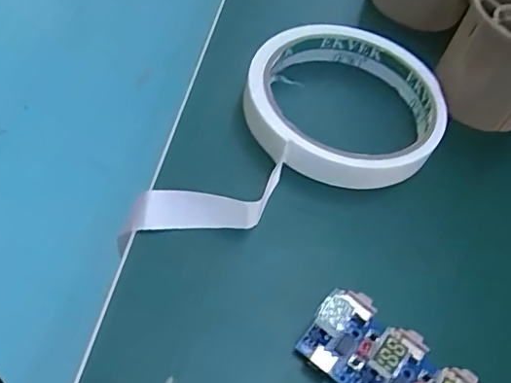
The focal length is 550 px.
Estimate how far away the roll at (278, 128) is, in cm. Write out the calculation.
Edges: (127, 218), (447, 121)
Physical size ≈ 14.7 cm
Apparent size = sqrt((447 - 127)^2 + (218 - 121)^2) = 334 px
Depth = focal length * physical size / apparent size = 550 * 14.7 / 334 = 24.2 cm
